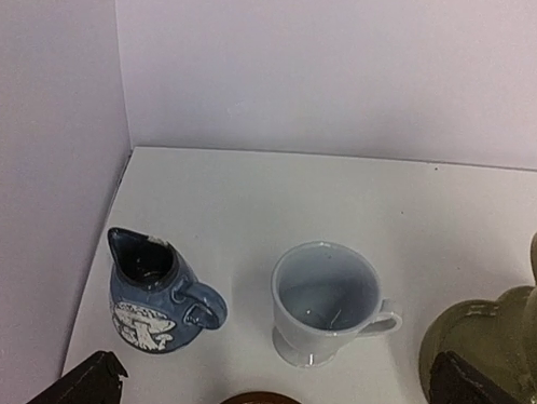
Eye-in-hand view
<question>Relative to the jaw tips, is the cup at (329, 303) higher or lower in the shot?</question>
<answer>Higher.</answer>
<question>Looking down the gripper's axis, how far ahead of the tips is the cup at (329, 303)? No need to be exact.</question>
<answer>About 0.18 m.</answer>
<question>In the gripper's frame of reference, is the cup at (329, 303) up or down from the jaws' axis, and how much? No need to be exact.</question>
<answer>Down: 0.14 m.</answer>
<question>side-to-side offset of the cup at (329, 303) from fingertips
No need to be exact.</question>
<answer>Right: 0.05 m.</answer>
